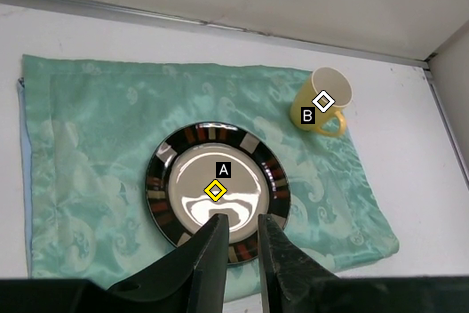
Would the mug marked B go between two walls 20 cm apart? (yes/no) yes
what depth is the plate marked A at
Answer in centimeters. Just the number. 53.0
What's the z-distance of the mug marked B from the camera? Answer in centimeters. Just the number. 56.0
